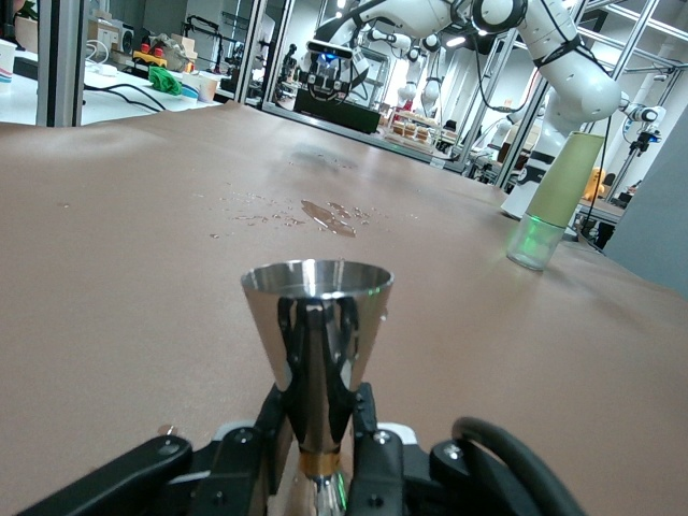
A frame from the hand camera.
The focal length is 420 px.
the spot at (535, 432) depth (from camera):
30 centimetres
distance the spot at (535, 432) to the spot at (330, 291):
25 centimetres
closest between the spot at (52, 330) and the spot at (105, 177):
the spot at (52, 330)
